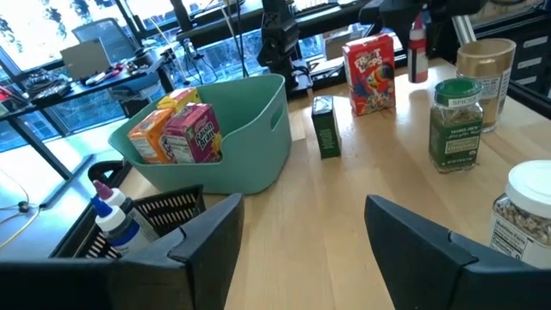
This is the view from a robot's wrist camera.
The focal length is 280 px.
Input: Which one is more in the foreground, the teal basket near 257,129 or the point at 86,54?
Output: The teal basket near 257,129
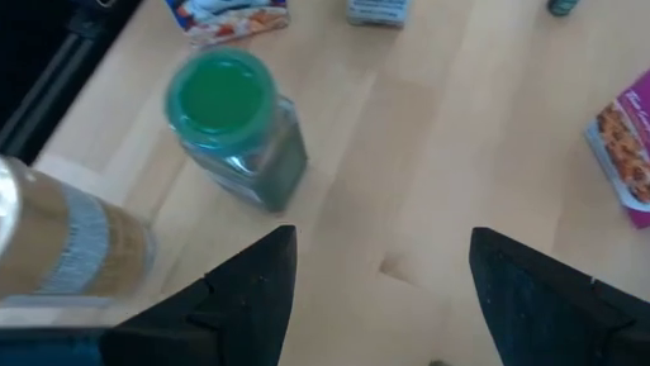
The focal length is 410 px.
Input: Which one is more in the foreground, the green-lidded jar near 237,127 or the point at 208,258?
Output: The green-lidded jar near 237,127
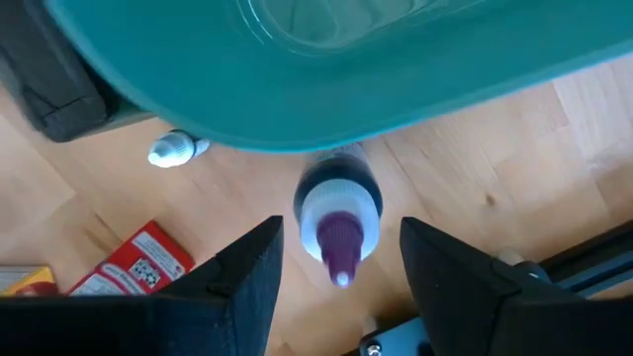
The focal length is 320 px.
Input: Which one is more in the foreground, the small bottle near 337,220 or the point at 464,140?
Output: The small bottle near 337,220
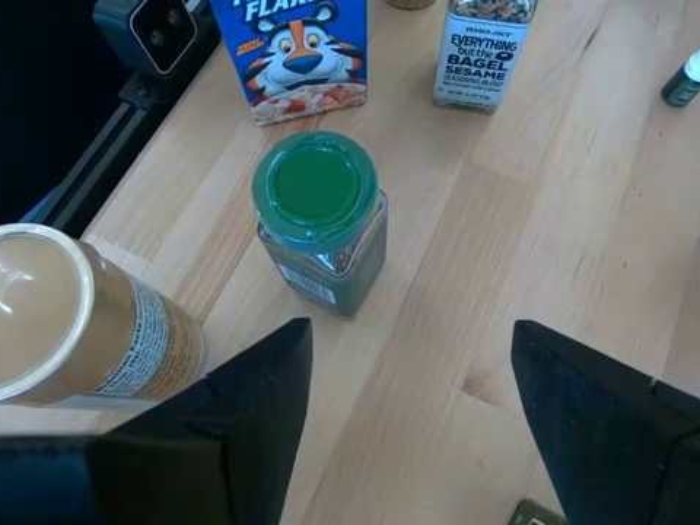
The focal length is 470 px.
Input: Which one is more in the foreground, the green-lidded jar near 320,219 or the point at 508,177?
Output: The green-lidded jar near 320,219
